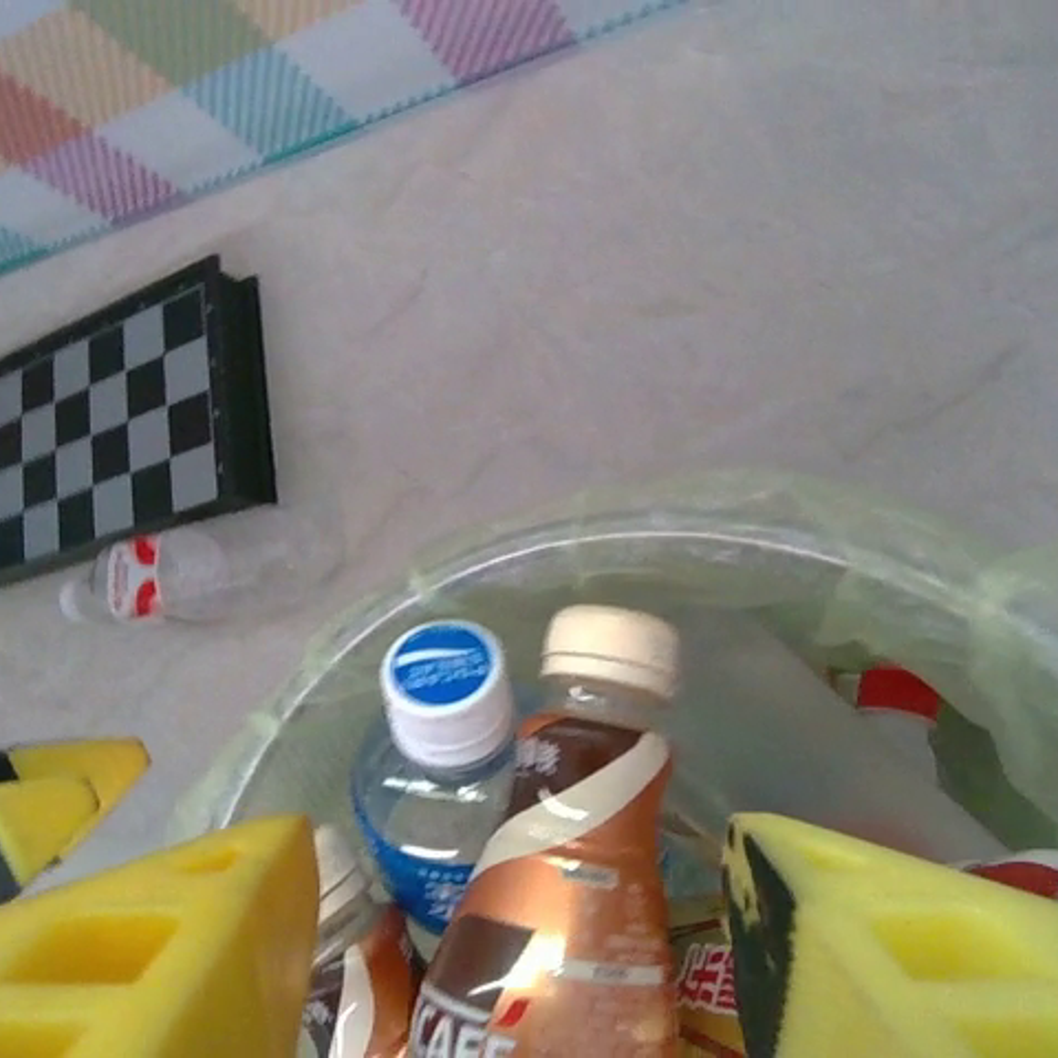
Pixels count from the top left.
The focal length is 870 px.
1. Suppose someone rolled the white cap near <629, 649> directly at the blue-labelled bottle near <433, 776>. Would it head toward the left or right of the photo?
left
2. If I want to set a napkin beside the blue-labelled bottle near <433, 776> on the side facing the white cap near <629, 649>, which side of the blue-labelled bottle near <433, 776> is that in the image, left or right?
right
